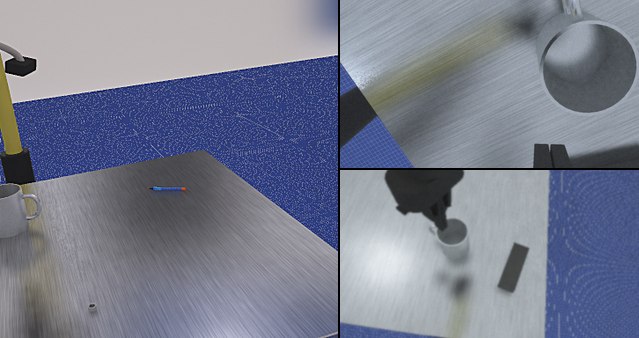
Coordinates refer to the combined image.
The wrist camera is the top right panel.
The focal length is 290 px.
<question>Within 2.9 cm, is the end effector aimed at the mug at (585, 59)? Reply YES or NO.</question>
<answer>NO.</answer>
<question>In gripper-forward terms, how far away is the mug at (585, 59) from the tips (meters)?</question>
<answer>0.187 m.</answer>
